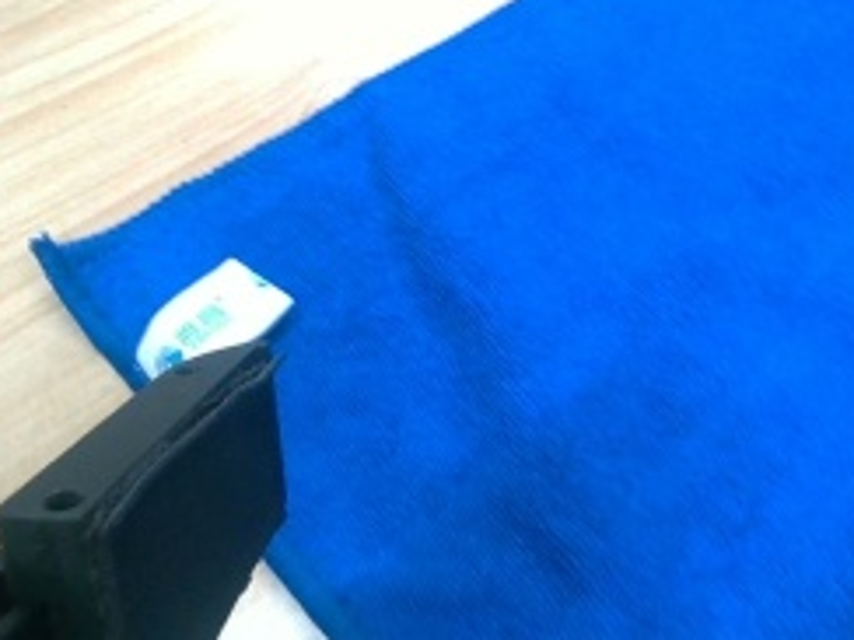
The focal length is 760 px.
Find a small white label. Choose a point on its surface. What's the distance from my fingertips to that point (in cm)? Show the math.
Where the fingertips would meet: at (590, 382), depth ≈ 11.4 cm
Small white label: at (211, 313), depth ≈ 16.8 cm
Forward = object depth − fingertip depth = 16.8 − 11.4 = 5.4 cm
Right of the fingertips ≈ -7.9 cm
Down from the fingertips ≈ -1.2 cm
Distance = √(forward² + right² + down²) = √(5.4² + (-7.9)² + (-1.2)²) = 9.6 cm
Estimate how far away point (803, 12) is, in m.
0.24
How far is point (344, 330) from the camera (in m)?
0.17
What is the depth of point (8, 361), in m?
0.17
